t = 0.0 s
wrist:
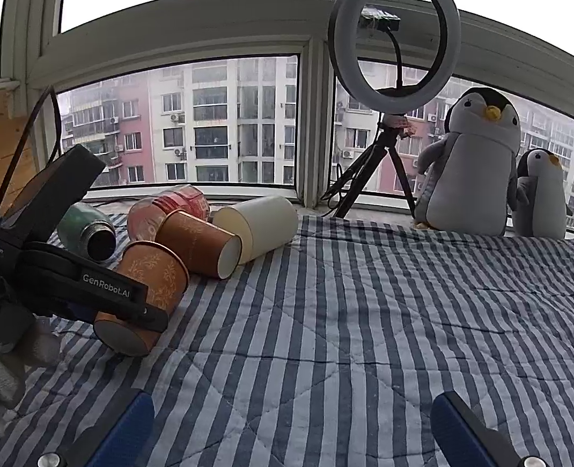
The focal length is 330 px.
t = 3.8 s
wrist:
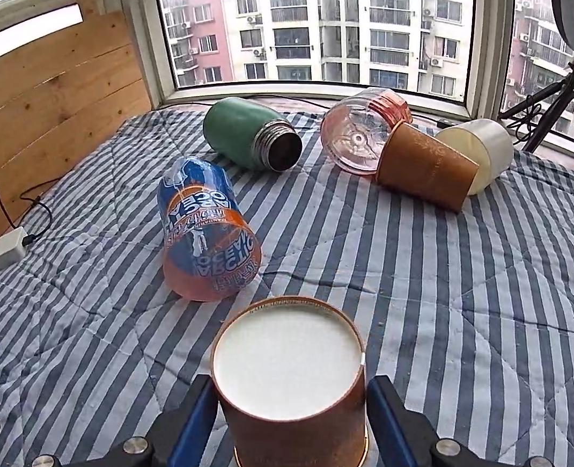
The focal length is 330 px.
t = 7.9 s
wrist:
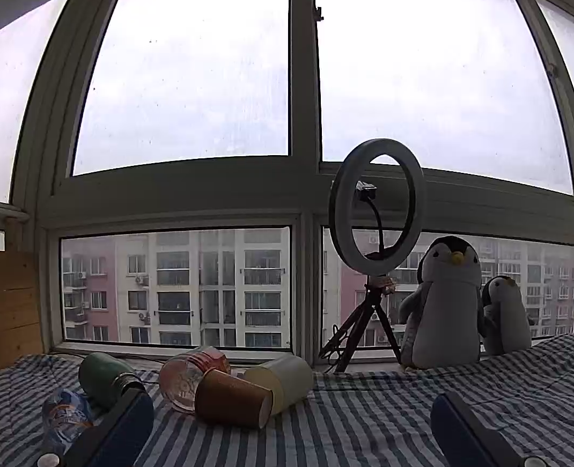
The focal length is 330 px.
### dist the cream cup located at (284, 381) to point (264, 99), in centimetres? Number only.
64.4

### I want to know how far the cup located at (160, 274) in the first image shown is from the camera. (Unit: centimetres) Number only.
27.0

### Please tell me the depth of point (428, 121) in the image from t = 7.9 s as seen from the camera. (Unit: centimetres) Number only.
79.1

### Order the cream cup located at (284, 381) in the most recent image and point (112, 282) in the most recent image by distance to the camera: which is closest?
cream cup located at (284, 381) in the most recent image

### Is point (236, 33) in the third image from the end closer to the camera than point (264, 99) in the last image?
yes

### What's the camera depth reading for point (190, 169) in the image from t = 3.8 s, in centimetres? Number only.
26.2

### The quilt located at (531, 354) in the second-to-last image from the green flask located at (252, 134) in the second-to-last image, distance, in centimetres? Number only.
32.3

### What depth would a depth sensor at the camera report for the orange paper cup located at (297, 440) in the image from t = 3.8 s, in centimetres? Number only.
9.4

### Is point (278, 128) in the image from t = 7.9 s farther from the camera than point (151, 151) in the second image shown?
yes

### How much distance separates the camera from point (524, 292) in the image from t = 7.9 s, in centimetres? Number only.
74.5

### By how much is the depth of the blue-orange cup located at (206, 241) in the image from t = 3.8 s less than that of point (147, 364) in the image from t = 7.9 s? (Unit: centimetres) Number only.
44.5

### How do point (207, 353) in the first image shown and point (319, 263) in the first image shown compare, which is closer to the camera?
point (207, 353) in the first image shown

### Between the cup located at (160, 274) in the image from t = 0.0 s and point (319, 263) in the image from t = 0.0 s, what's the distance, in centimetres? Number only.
21.0

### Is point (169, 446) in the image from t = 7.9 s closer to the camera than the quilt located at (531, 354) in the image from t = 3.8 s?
no

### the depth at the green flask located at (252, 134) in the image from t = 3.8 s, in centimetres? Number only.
34.2

